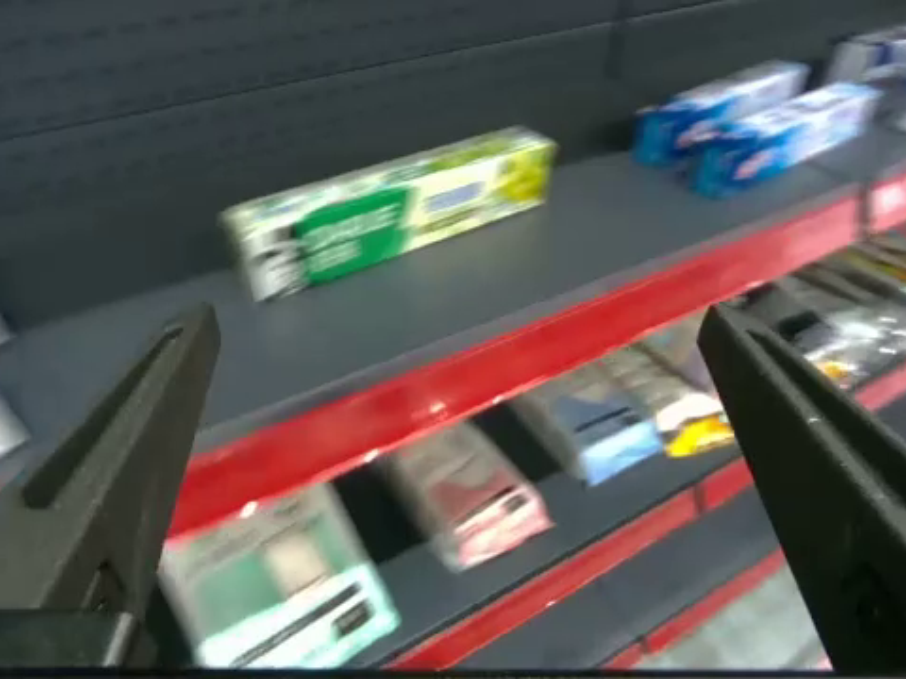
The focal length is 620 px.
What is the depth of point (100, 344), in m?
0.36
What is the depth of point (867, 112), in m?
0.54
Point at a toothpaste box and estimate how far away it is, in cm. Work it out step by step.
Pixel: (771, 140)
Edge pixels: (774, 109), (796, 163)
Span in the image = √((796 - 774)² + (163 - 109)²) = 58 px
Actual span ≈ 4.7 cm
Distance = focal length × actual span / span in the image = 620 × 4.7 / 58 = 50.2 cm
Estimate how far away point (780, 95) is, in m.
0.56
